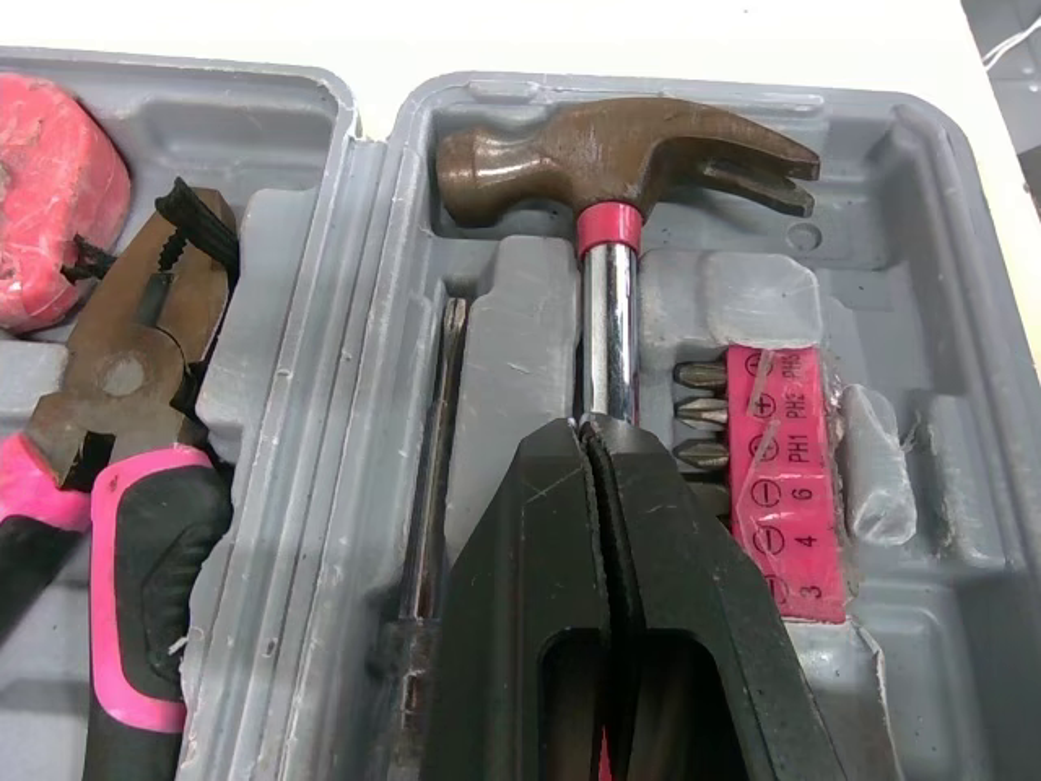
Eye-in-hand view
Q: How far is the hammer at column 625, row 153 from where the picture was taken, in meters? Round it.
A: around 0.13 meters
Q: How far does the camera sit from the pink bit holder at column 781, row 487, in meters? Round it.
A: around 0.10 meters
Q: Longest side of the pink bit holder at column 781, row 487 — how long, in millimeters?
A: around 45 millimeters
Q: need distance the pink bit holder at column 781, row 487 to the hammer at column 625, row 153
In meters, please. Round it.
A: around 0.07 meters
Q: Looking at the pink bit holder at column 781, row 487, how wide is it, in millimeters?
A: around 17 millimeters
